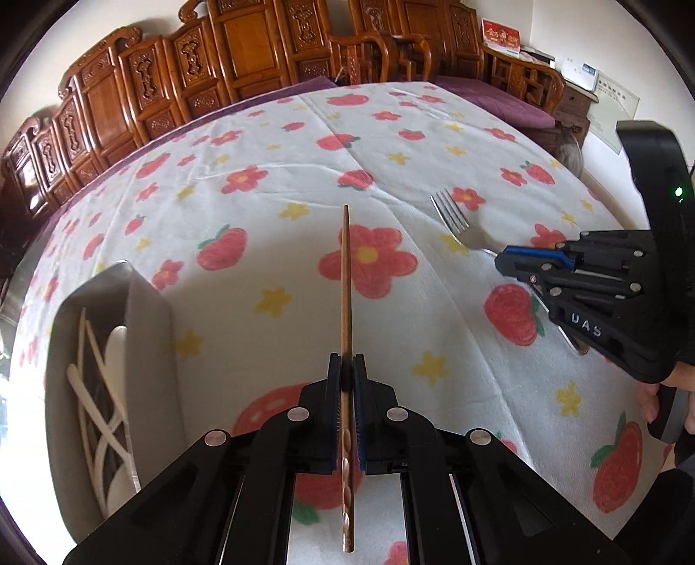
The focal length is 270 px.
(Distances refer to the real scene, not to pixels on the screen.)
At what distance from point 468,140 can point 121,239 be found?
1.573 ft

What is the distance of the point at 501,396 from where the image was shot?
0.14 meters

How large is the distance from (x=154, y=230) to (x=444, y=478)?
332mm

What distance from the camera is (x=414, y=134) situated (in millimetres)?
302

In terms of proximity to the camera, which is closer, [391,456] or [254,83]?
[391,456]

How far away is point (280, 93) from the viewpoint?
0.79m

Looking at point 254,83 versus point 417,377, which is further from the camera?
point 254,83

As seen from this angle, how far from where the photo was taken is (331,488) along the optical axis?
0.12 m

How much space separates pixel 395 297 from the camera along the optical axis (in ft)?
0.58

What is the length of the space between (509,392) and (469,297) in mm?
71

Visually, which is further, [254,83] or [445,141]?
[254,83]

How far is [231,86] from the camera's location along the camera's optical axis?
0.78 meters

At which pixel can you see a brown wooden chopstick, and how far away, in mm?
[345, 278], 160 mm

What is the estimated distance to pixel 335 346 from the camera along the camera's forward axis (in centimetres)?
16.2

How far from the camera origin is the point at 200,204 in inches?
10.01

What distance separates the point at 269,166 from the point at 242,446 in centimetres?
29.7

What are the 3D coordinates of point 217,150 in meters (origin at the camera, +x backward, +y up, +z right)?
(-0.328, 0.222, -0.197)

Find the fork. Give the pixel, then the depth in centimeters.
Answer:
(454, 222), 20.8 centimeters

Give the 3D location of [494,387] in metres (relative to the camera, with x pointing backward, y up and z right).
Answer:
(-0.139, -0.056, 0.090)

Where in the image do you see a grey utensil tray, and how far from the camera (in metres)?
(148, 348), 0.132 metres
